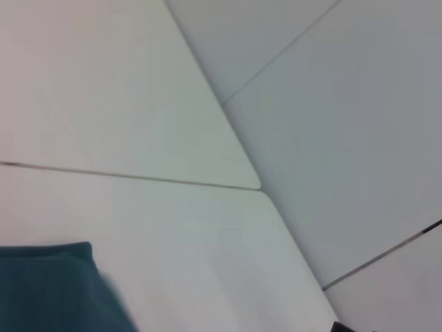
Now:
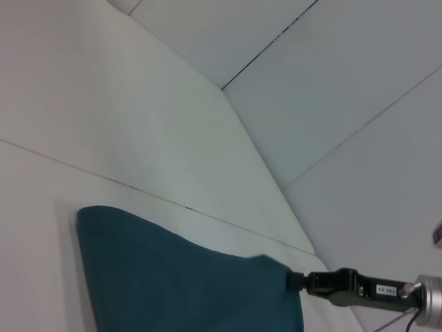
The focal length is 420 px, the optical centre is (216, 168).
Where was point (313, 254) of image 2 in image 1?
[259, 189]
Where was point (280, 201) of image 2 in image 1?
[215, 122]
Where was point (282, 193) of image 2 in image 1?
[222, 109]
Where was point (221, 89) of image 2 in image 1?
out of view
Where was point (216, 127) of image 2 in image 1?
[118, 21]
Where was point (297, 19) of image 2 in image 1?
out of view
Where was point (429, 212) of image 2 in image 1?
[407, 128]
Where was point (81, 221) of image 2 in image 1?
out of view
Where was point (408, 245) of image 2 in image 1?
[378, 173]
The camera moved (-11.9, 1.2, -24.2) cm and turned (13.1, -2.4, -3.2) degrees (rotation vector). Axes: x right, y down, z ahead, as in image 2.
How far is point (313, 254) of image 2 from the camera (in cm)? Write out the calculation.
Match in image 1: (259, 189)
Lens distortion: small
With the camera's turn undone = (259, 189) rotated by (-13.1, 2.4, 3.2) degrees = (275, 292)
Shift in x = 275 - 313 = -38 px
Pixels from centre = 275 - 216 = 59 px
Depth = (focal length * move right - pixels from centre * move ahead) / shift = (420 * (-11.9) - 59 * (-24.2)) / (-38) = (-4998 - (-1427.8)) / (-38) = -3570.2 / (-38) = 94.0 cm
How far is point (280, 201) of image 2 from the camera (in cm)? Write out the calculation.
Match in image 1: (215, 122)
Lens distortion: small
With the camera's turn undone = (215, 122) rotated by (-13.1, 2.4, 3.2) degrees = (233, 219)
Shift in x = 233 - 280 = -47 px
Pixels from centre = 233 - 216 = 17 px
Depth = (focal length * move right - pixels from centre * move ahead) / shift = (420 * (-11.9) - 17 * (-24.2)) / (-47) = (-4998 - (-411.4)) / (-47) = -4586.6 / (-47) = 97.6 cm
